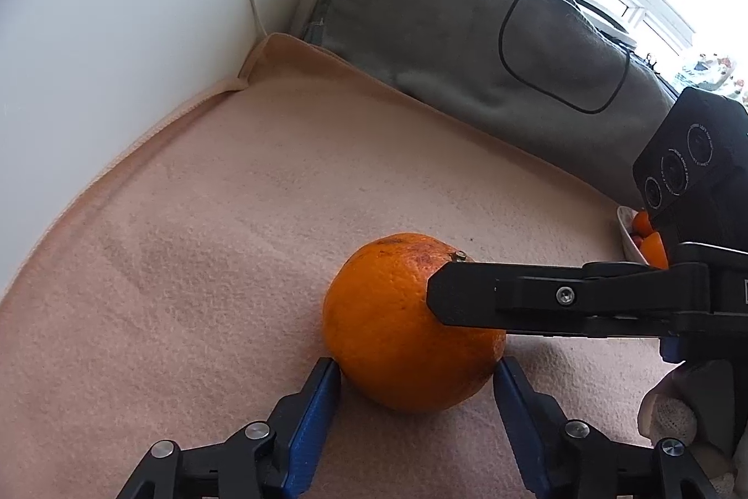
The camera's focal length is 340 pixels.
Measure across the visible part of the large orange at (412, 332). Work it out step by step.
True size ≈ 6.4 cm
Edges: (369, 243), (448, 407)
Apparent size = √((448 - 369)² + (407 - 243)²) = 182 px
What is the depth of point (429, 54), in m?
0.308
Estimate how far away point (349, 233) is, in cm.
18.3
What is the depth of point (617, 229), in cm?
37.8
